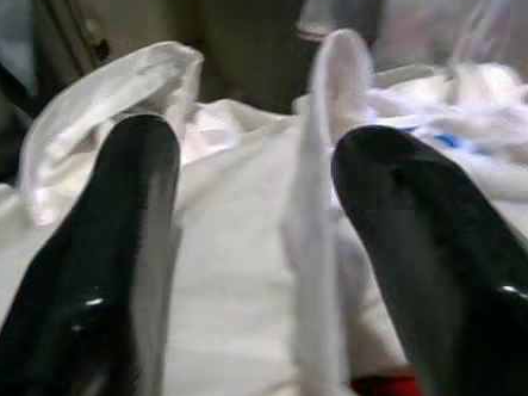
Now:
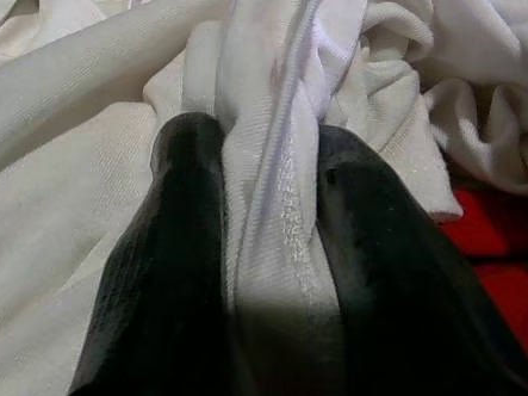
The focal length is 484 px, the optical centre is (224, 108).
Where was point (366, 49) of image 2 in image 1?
hidden
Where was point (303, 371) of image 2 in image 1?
out of view
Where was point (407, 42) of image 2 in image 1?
hidden
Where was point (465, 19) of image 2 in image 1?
hidden
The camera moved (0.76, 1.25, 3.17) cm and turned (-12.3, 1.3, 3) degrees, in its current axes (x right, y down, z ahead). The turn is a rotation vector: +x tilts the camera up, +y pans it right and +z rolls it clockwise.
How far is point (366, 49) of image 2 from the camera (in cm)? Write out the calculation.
Same point in image 1: hidden, so can't triangulate
Estimated depth ~ 11.9 cm
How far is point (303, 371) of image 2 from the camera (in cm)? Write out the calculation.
Same point in image 1: out of view, so can't triangulate
Estimated depth ~ 6.5 cm
